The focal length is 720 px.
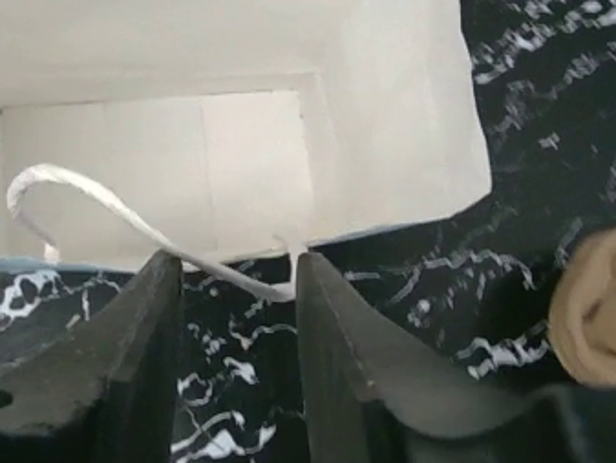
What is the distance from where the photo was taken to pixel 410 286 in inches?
20.13

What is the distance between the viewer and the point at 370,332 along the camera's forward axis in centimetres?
10.1

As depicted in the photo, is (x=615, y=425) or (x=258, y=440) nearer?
(x=615, y=425)

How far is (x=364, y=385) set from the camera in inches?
3.24

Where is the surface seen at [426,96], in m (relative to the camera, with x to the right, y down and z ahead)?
(0.044, -0.051, 0.270)

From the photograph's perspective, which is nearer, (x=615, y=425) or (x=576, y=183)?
(x=615, y=425)

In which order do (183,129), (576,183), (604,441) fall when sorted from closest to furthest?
(604,441) → (183,129) → (576,183)

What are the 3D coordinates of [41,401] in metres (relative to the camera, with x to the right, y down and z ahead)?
(-0.027, 0.017, 0.073)

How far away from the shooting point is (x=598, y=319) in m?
0.499

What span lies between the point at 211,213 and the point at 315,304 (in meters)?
0.269

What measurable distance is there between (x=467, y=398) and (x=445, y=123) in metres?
0.194

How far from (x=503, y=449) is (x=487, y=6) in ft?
1.889

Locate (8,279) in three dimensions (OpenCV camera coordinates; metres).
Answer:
(-0.197, 0.031, 0.459)

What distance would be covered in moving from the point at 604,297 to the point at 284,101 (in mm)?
266

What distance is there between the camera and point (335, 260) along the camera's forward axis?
50.4 cm

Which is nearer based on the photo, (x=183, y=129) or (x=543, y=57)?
(x=183, y=129)

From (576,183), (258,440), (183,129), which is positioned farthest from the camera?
(576,183)

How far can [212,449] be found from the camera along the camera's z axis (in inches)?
18.33

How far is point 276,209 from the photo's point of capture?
1.283 feet

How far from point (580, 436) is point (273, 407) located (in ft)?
1.499

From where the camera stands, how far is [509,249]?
531mm

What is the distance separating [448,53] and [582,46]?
36.7 centimetres

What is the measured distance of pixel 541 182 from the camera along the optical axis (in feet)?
1.794
